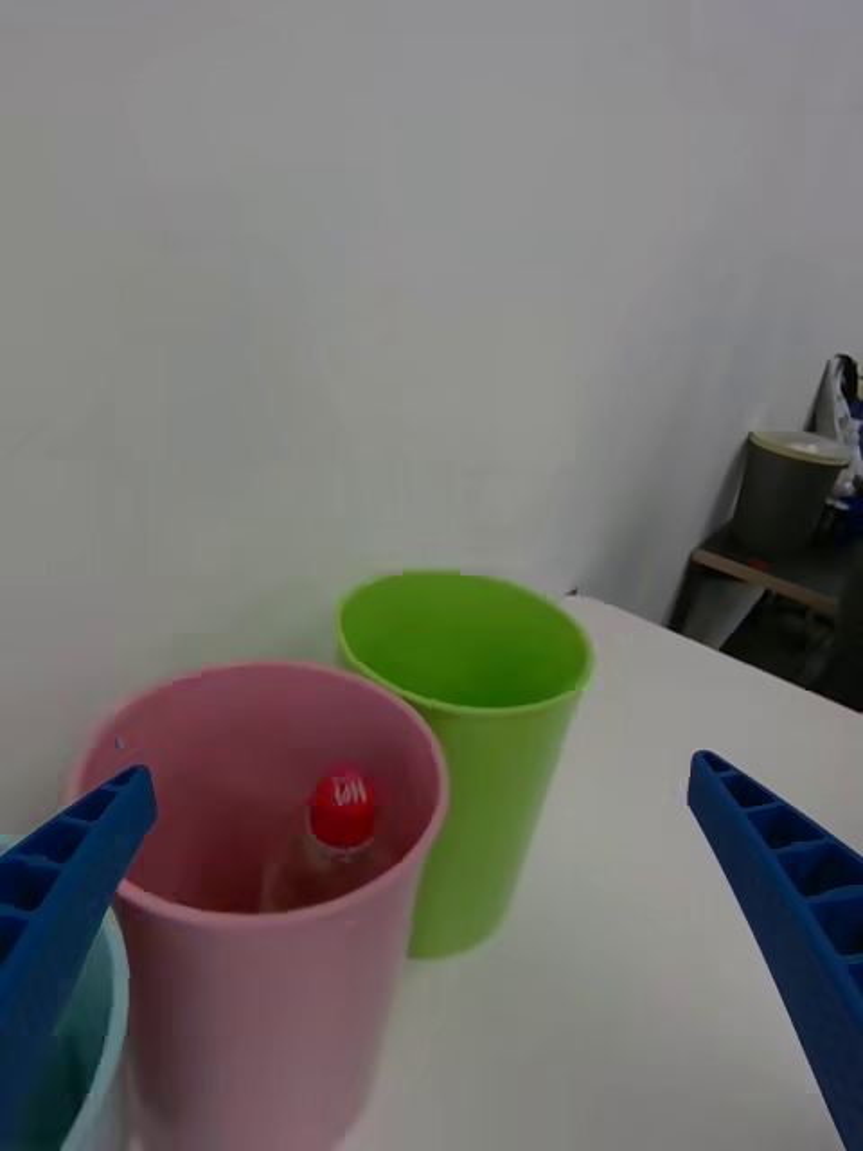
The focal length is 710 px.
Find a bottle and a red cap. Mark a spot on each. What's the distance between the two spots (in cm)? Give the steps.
Bottle: pixel (331, 846), depth ≈ 32.1 cm
Red cap: pixel (340, 810), depth ≈ 31.7 cm
Gap across the image ≈ 1.8 cm
Depth gap = 32.1 − 31.7 = 0.4 cm
Straight-line distance = √(gap across the image² + depth gap²) = √(1.8² + 0.4²) = 1.8 cm
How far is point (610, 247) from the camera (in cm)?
72.1
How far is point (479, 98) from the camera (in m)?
0.491
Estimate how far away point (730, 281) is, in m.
1.049
